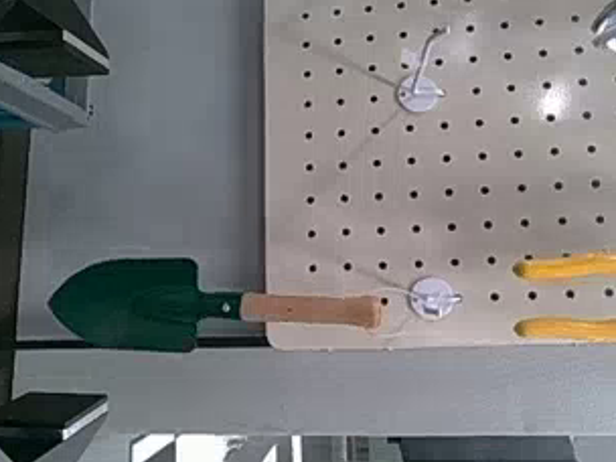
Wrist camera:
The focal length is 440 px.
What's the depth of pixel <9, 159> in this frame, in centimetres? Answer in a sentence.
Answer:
Seen from the camera, pixel <9, 159> lies at a depth of 43.7cm.
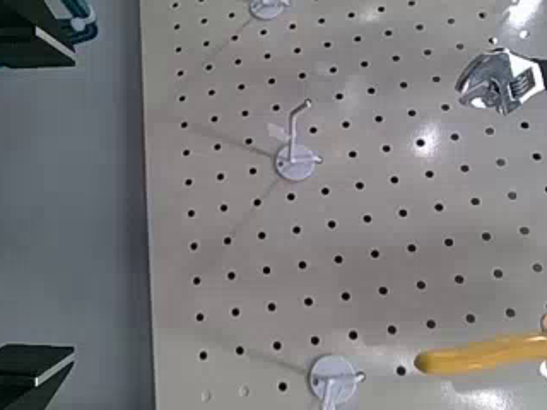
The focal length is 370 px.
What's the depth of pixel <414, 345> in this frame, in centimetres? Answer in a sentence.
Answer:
Seen from the camera, pixel <414, 345> lies at a depth of 27.4cm.
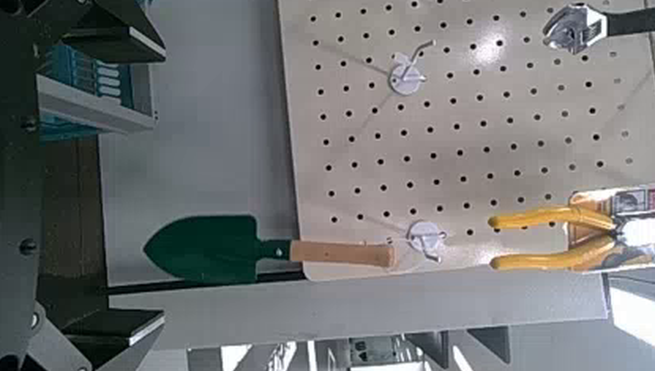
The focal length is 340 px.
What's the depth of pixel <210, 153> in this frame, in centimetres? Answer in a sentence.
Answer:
Seen from the camera, pixel <210, 153> lies at a depth of 42.4cm.
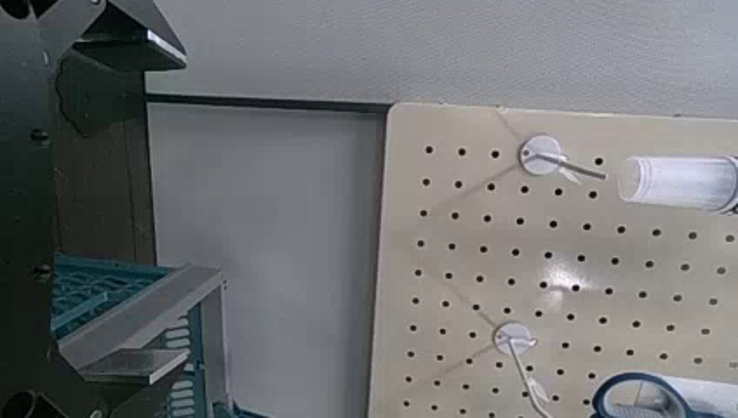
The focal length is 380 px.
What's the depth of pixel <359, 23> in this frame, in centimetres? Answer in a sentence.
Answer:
Seen from the camera, pixel <359, 23> lies at a depth of 34.6cm.
